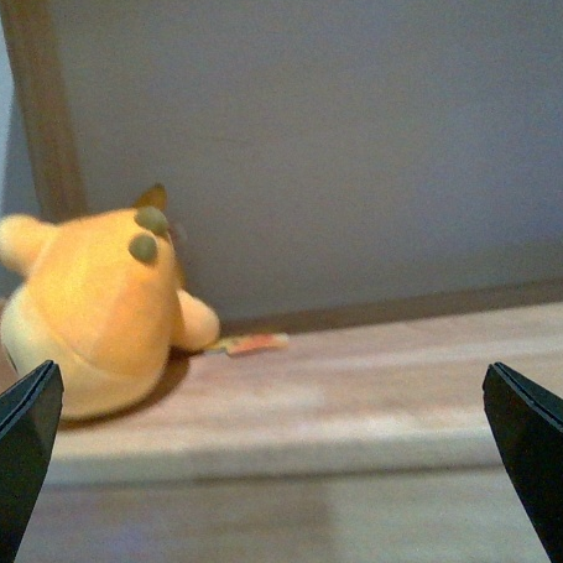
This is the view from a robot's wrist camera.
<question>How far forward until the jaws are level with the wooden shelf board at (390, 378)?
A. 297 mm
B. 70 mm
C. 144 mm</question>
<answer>C</answer>
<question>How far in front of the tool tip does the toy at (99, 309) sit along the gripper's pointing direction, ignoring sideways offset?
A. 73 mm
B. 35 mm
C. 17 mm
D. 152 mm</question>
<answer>D</answer>
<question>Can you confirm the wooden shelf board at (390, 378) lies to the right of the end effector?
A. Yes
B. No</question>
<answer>A</answer>
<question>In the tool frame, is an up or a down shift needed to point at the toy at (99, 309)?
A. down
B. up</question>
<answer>A</answer>
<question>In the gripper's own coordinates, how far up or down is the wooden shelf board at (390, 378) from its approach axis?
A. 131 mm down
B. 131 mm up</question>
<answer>A</answer>
